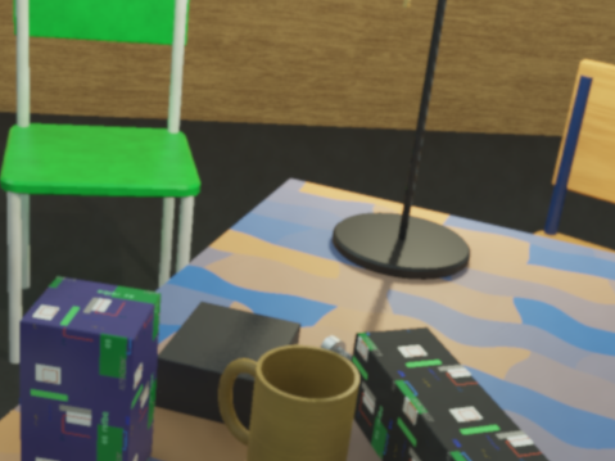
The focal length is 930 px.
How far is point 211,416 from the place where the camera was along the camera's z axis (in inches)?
28.50

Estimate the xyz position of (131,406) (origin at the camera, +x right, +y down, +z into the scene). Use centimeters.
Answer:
(-11.2, 11.2, 59.2)

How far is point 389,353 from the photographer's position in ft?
2.345

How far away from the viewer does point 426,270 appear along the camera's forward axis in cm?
100.1

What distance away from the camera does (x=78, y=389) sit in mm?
589

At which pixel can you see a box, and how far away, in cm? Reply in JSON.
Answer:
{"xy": [456, 455], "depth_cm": 60.5}

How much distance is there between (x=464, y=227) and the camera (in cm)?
115.8

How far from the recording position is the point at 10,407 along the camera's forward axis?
2.028 meters

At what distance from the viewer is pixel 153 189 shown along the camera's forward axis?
2.080m

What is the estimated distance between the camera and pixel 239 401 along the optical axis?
0.712m
